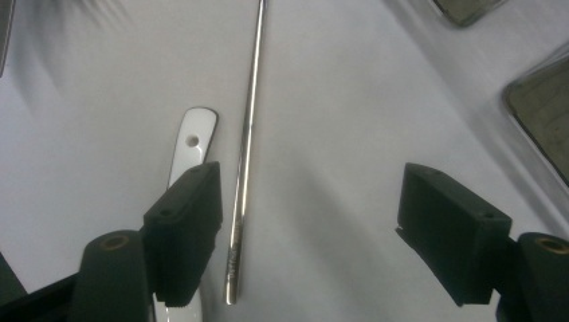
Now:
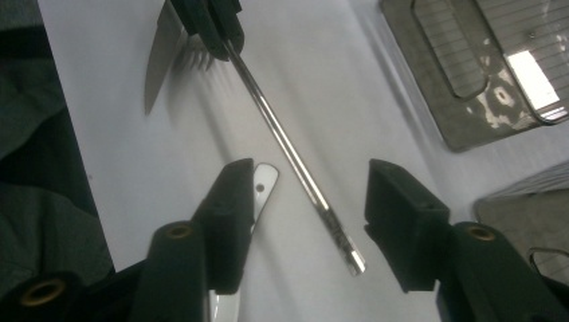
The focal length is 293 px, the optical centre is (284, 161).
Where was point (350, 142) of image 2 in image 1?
[311, 50]
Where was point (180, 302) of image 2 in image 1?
on the gripper
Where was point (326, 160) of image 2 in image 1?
[282, 82]
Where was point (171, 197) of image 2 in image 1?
[82, 184]
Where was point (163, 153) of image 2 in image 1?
[56, 128]
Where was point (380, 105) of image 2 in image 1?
out of view
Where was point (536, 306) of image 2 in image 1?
on the gripper
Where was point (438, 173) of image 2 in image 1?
[443, 63]
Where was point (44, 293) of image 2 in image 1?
on the gripper
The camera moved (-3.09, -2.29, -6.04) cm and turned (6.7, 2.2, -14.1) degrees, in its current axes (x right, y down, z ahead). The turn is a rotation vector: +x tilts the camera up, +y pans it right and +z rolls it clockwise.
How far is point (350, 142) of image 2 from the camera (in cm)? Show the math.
Same point in image 1: (311, 50)
Lens distortion: small
Without the rotation = (311, 50) rotated by (-6.7, -2.2, 14.1) degrees = (320, 96)
Shift in y = 96 - 142 = -46 px
Pixels from centre = 96 - 161 = -65 px
Depth = (focal length * move down - pixels from centre * move ahead) / shift = (293 * (-2.29) - (-65) * (-6.04)) / (-46) = (-670.97 - 392.6) / (-46) = -1063.57 / (-46) = 23.1 cm
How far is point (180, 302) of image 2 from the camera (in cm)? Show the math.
Same point in image 1: it moves with the camera, so can't triangulate
Depth ≈ 4.9 cm
